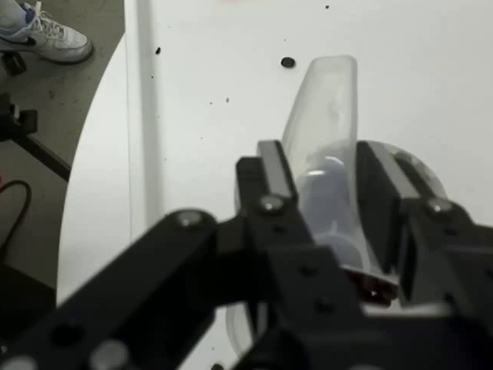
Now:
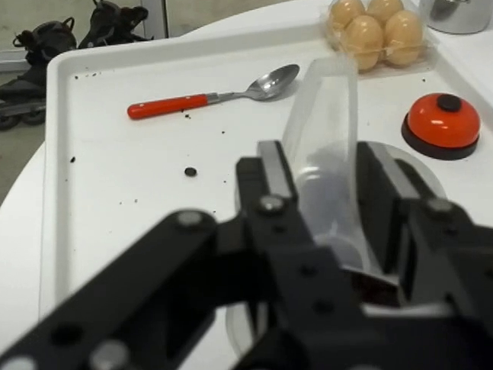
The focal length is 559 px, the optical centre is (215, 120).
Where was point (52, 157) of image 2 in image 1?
[133, 51]
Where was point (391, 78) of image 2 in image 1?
out of view
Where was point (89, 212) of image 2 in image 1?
[179, 115]
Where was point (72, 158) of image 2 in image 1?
[157, 49]
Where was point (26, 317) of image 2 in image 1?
[124, 231]
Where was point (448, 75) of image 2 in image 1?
out of view
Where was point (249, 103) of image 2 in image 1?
out of view
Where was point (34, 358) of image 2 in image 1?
on the gripper
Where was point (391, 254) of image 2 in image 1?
on the gripper
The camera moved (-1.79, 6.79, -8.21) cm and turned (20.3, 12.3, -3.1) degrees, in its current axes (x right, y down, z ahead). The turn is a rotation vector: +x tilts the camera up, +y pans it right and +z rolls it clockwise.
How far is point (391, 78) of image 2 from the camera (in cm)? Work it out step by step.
In image 1: out of view, so can't triangulate
Depth ≈ 63.5 cm
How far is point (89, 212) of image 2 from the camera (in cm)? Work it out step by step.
In image 1: (179, 115)
Lens distortion: small
Without the rotation = (179, 115) rotated by (-20.3, -12.3, 3.1) degrees = (42, 320)
Shift in y = 320 - 212 = 108 px
Pixels from centre = 320 - 120 = 200 px
Depth = (focal length · move down - pixels from centre · move ahead) / shift = (559 · 6.79 - 200 · (-8.21)) / 108 = (3795.61 - (-1642)) / 108 = 5437.61 / 108 = 50.3 cm
